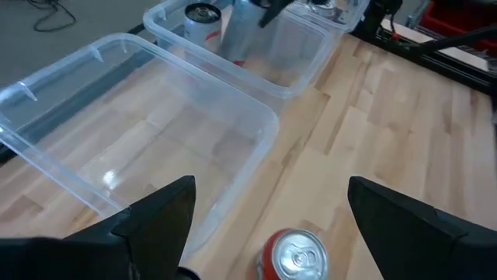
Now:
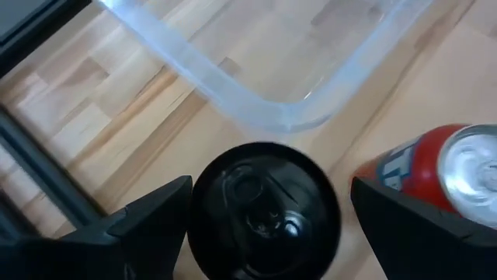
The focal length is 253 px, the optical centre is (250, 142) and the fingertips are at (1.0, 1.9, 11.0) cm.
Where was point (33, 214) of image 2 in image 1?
out of view
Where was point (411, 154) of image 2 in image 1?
[263, 251]
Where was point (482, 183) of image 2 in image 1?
[295, 264]
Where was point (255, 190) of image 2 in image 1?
out of view
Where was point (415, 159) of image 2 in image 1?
[264, 254]
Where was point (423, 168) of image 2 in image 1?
[266, 260]
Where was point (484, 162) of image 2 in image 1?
[295, 251]
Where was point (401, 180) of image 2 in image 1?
[261, 267]
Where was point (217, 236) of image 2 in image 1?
out of view
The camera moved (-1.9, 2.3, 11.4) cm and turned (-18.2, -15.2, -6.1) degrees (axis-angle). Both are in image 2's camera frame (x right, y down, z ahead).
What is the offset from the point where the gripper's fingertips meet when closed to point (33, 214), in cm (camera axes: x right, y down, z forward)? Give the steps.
Match in image 1: out of view, so can't triangulate
Estimated depth ≈ 24.6 cm
Right of the camera ≈ -21.5 cm
Down from the camera ≈ 7.1 cm
From the fingertips = (right, down, depth) - fingertips = (-21.5, 7.1, 24.6) - (1.0, 1.9, 11.0) = (-22.5, 5.2, 13.6) cm
Between the fingers? no
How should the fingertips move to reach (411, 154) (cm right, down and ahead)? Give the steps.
Match in image 1: (263, 251)
Lens distortion: small
With the camera's turn undone = (263, 251) rotated by (18.2, 15.2, 6.1) degrees = (322, 171)
Disparity in x = 322 - 411 = -89 px
Pixels from centre = 322 - 250 = 72 px
Depth = (focal length · move right - pixels from centre · move ahead) / disparity = (253 · (-1.9) - 72 · 11.4) / (-89) = (-480.7 - 820.8) / (-89) = -1301.5 / (-89) = 14.6 cm
Right of the camera = (x - centre x) · depth / focal length = (411 - 250) · 14.6 / 253 = 9.3 cm
Down from the camera = (y - centre y) · depth / focal length = (154 - 142) · 14.6 / 253 = 0.7 cm
From the fingertips = (right, down, depth) - fingertips = (9.3, 0.7, 14.6) - (1.0, 1.9, 11.0) = (8.3, -1.2, 3.6) cm
Between the fingers? no
